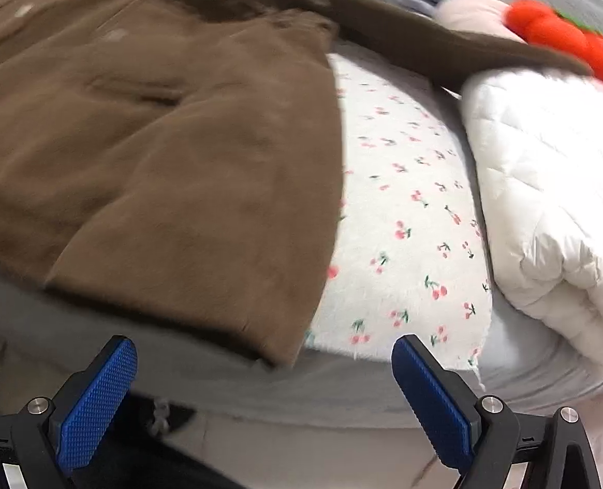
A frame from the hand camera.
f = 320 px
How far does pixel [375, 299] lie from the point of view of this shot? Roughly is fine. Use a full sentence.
The distance from the camera to pixel [375, 299] is 7 inches.

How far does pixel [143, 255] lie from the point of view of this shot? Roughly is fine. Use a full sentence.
The distance from the camera to pixel [143, 255] is 4 inches.

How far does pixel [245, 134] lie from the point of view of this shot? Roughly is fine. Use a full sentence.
The distance from the camera to pixel [245, 134] is 6 inches.

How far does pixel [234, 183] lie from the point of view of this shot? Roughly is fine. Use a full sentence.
The distance from the camera to pixel [234, 183] is 6 inches.

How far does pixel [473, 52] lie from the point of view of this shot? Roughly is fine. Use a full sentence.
The distance from the camera to pixel [473, 52] is 11 inches.

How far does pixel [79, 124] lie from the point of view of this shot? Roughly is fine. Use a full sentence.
The distance from the camera to pixel [79, 124] is 5 inches.

